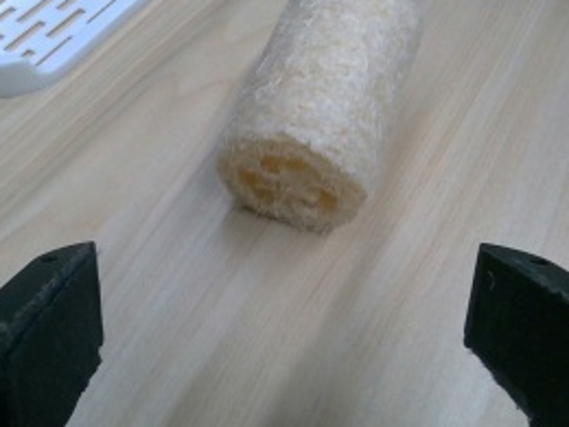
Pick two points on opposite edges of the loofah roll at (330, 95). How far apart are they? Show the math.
True size ≈ 4.3 cm
Endpoints: (253, 72), (392, 114)
Size in pixels = sqrt((392 - 253)^2 + (114 - 72)^2) = 145 px
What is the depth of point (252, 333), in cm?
14.3
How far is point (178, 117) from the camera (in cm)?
18.5
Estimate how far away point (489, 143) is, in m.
0.179
